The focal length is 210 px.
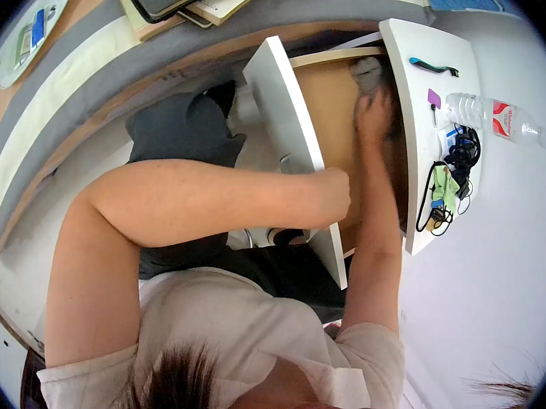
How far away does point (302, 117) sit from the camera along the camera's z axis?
0.769ft

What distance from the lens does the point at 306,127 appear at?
241 mm

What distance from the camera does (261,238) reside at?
0.855m

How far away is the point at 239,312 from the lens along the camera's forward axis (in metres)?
0.203

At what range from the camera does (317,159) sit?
0.852 ft

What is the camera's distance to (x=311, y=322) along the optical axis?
22.4cm

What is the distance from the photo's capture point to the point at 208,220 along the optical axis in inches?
6.71

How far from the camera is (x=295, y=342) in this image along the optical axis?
0.630 feet

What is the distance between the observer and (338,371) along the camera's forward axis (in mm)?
134
